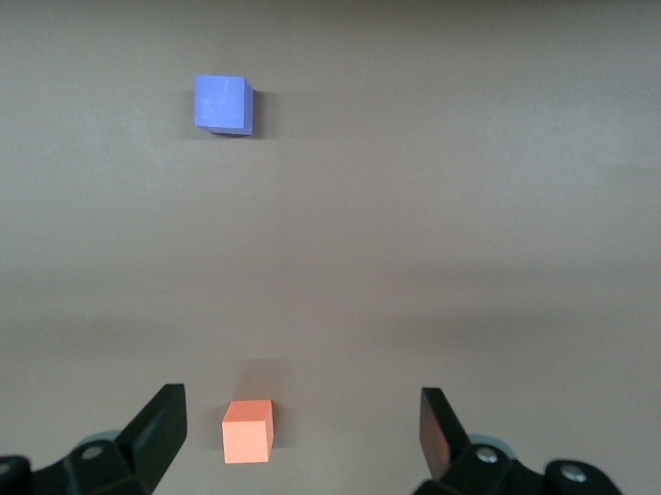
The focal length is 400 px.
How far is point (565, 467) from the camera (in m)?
0.097
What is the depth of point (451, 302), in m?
0.588
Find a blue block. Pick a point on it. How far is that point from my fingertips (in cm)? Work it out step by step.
Where the fingertips would meet: pixel (306, 394), depth ≈ 16.4 cm
Blue block: pixel (223, 97), depth ≈ 47.9 cm
Forward = object depth − fingertip depth = 47.9 − 16.4 = 31.5 cm
Right of the fingertips ≈ -12.1 cm
Down from the fingertips ≈ -24.2 cm
Total distance = √(forward² + right² + down²) = √(31.5² + (-12.1)² + (-24.2)²) = 41.5 cm
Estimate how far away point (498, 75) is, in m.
0.541
